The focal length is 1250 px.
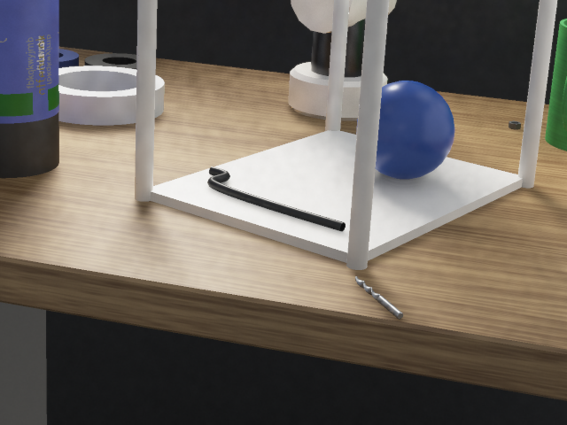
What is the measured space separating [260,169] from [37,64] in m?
0.17

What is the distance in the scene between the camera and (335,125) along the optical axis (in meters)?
1.02

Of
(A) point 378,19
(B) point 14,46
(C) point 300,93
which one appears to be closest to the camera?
(A) point 378,19

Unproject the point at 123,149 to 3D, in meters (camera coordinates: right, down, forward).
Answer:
(-0.123, -0.049, 0.967)

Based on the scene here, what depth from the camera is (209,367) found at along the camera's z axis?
160.5 cm

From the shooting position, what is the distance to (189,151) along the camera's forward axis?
0.97 metres

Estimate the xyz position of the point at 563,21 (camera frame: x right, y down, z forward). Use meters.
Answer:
(0.231, -0.158, 1.037)

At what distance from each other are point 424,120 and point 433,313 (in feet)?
0.69

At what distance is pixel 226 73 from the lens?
4.035ft

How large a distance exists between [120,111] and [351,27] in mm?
210

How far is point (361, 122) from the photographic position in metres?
0.73

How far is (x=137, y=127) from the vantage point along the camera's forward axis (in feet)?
2.75

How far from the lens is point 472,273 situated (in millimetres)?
762

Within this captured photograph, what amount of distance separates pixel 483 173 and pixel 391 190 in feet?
0.30

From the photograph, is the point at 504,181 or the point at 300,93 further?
the point at 300,93

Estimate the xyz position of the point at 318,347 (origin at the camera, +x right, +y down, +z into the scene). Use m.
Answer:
(0.020, 0.076, 0.704)

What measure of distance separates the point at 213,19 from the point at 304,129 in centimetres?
45.0

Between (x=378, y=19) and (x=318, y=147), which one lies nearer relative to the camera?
(x=378, y=19)

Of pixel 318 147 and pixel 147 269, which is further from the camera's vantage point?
pixel 318 147

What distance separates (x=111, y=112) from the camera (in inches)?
40.38

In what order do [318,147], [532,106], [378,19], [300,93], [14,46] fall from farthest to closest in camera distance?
[300,93] → [318,147] → [532,106] → [14,46] → [378,19]

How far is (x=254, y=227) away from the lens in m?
0.81

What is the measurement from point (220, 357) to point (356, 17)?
65.6 centimetres
